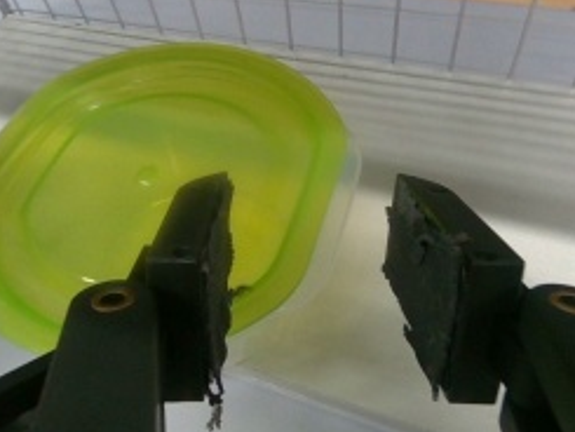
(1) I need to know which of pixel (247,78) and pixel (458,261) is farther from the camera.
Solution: pixel (247,78)
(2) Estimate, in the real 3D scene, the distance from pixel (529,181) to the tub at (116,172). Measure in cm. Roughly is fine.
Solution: 15
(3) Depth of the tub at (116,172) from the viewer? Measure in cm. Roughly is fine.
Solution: 15
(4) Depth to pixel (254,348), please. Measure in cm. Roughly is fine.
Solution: 17
